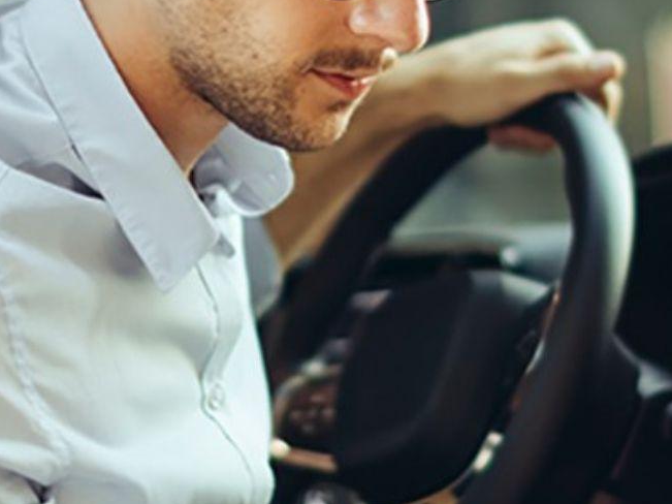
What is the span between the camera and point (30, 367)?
1.52 m

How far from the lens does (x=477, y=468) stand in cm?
220

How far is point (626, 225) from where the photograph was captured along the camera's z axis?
83.0 inches

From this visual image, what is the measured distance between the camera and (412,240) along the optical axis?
2.60 meters

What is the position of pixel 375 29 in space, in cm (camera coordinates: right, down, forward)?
(2, -13, 164)

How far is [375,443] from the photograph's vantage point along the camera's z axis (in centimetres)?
229

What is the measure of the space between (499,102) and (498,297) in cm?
17

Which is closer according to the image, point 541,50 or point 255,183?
point 255,183

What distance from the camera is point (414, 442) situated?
224cm

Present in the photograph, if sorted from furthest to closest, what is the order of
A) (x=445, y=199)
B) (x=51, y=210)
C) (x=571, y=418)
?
(x=445, y=199)
(x=571, y=418)
(x=51, y=210)

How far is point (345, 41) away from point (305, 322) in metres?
0.98

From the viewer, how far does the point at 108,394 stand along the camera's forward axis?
5.14ft

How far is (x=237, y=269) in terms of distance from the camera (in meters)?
1.83

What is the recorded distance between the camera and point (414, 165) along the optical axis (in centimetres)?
257

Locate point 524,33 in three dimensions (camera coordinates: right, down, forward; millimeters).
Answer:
(160, -185, 2329)

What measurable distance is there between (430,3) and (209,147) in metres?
0.17

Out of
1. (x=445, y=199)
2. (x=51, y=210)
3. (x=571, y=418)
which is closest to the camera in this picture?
(x=51, y=210)

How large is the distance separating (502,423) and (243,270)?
425 millimetres

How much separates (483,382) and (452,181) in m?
9.24

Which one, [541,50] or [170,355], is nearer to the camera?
[170,355]

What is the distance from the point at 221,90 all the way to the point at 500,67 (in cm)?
71

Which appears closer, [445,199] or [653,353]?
[653,353]

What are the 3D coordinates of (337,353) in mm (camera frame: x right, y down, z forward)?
(1, 95, 2562)
